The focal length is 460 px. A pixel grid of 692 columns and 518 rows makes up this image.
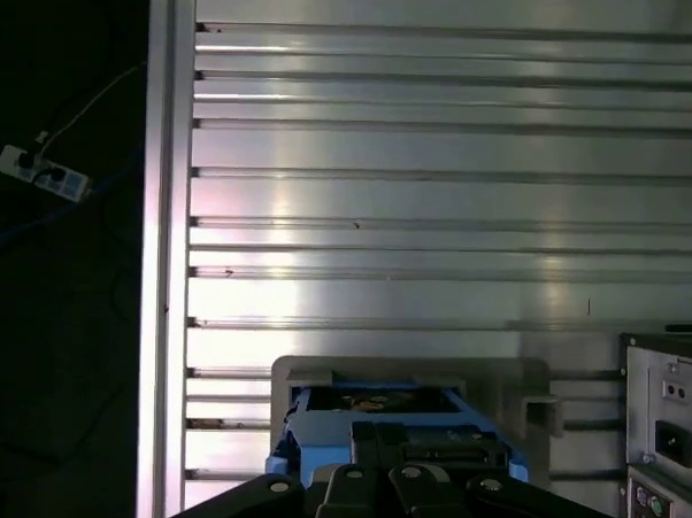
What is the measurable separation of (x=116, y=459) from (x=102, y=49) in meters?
1.057

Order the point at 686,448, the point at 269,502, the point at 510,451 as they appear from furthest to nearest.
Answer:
the point at 686,448 > the point at 510,451 > the point at 269,502

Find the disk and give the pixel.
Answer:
(377, 406)

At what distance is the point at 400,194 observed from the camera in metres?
0.366

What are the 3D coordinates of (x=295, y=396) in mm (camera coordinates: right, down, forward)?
(-34, 95, 311)

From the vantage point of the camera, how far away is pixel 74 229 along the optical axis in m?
1.156

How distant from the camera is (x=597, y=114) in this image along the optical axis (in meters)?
0.371

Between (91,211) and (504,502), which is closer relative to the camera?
(504,502)

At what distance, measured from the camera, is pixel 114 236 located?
1157mm

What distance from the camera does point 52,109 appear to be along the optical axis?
3.854 feet

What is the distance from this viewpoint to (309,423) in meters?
0.229

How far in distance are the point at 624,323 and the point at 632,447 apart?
9.6cm

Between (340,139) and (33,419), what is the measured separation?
1208 mm

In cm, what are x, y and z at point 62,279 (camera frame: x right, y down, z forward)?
(-72.1, 5.3, 115.0)

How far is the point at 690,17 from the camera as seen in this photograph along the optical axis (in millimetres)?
375

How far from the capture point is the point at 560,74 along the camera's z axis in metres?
0.372

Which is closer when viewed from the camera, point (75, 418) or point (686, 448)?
point (686, 448)

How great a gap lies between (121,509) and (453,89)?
1.268 meters
